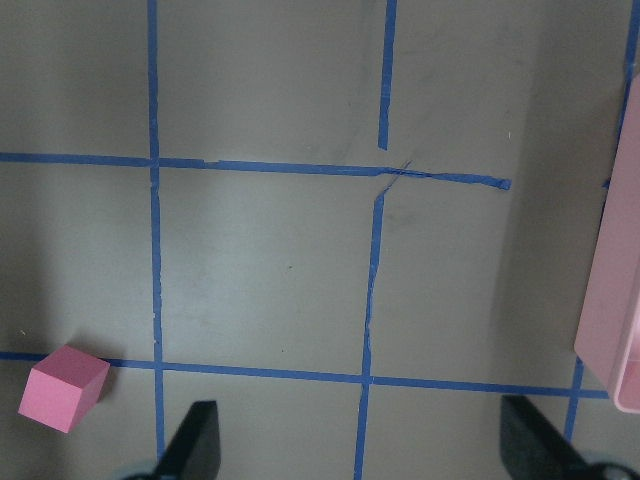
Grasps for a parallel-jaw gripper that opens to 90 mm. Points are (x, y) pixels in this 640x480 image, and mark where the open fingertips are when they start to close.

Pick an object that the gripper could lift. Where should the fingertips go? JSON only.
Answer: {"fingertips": [[34, 361], [106, 387]]}

